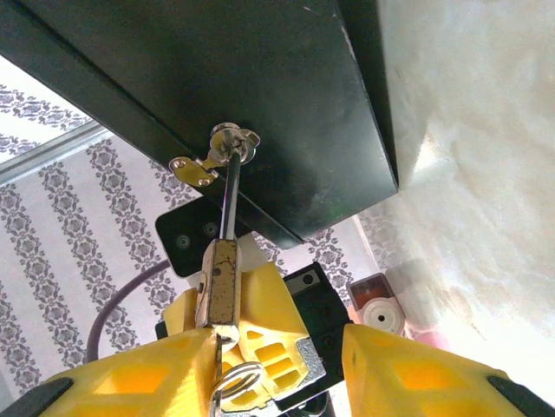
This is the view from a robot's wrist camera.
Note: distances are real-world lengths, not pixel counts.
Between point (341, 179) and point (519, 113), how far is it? ~11.2 cm
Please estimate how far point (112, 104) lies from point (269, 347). ~10.2 cm
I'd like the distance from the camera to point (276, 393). ~14.2 cm
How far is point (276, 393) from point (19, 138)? ~79.6 cm
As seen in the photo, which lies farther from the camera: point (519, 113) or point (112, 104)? point (112, 104)
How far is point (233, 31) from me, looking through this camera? ~10.4 cm
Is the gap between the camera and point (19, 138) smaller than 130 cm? yes
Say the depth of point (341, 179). ~19.3 cm
